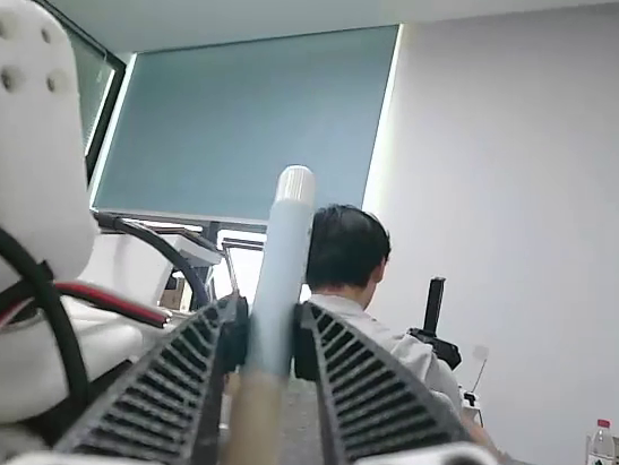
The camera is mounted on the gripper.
Query: I want the depth gap: how far behind the point at x=521, y=18 is the point at x=250, y=173 in m?
Result: about 0.40 m
Query: Can you estimate how far the point at x=387, y=207 is from the point at x=264, y=115 in m?
Result: about 0.88 m
Query: So how far away from us is the point at x=387, y=207 in this picture in m?
Result: about 2.12 m
